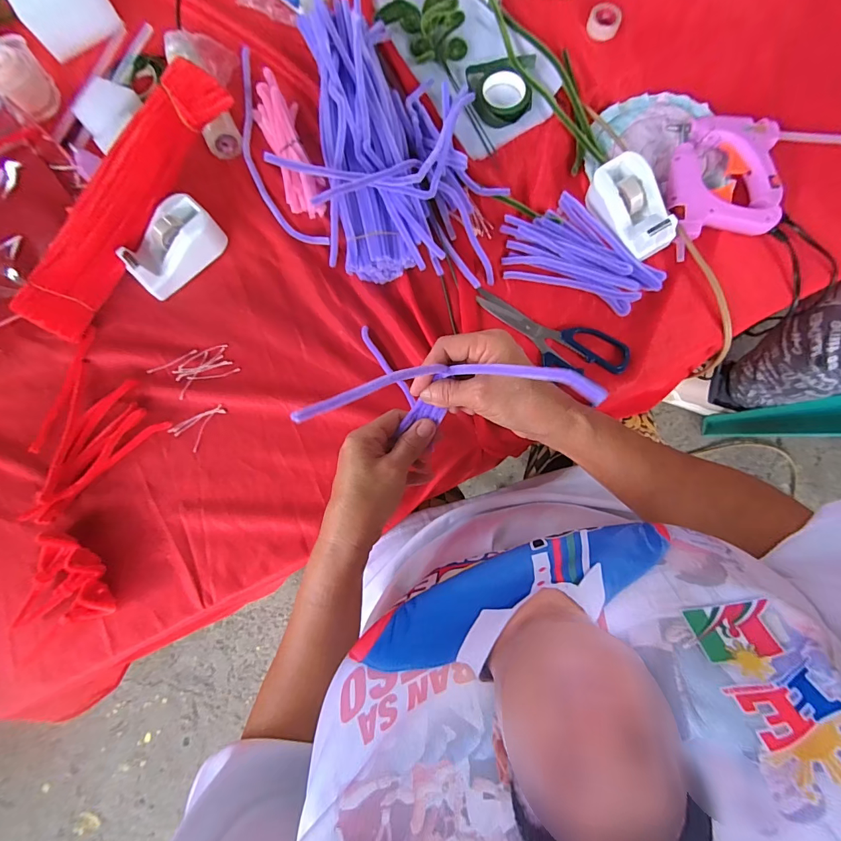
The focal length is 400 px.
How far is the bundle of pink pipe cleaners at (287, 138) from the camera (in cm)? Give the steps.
Endpoints: (264, 68), (322, 217)
Actual size ≈ 17.4 cm
Size in pixels = √((322 − 264)² + (217 − 68)²) = 160 px
Distance from the camera = focal length × actual size / size in pixels = 400 × 17.4 / 160 = 43.5 cm
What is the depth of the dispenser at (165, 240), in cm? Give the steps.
Endpoints: (136, 281), (208, 212)
Actual size ≈ 10.3 cm
Size in pixels = √((208 − 136)² + (281 − 212)²) = 100 px
Distance from the camera = focal length × actual size / size in pixels = 400 × 10.3 / 100 = 41.2 cm
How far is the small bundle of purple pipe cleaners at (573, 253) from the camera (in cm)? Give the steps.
Endpoints: (501, 225), (665, 280)
Actual size ≈ 18.3 cm
Size in pixels = √((665 − 501)² + (280 − 225)²) = 173 px
Distance from the camera = focal length × actual size / size in pixels = 400 × 18.3 / 173 = 42.3 cm
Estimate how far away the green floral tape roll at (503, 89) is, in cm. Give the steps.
Endpoints: (493, 61), (509, 125)
Actual size ≈ 7.4 cm
Size in pixels = √((509 − 493)² + (125 − 61)²) = 66 px
Distance from the camera = focal length × actual size / size in pixels = 400 × 7.4 / 66 = 44.8 cm
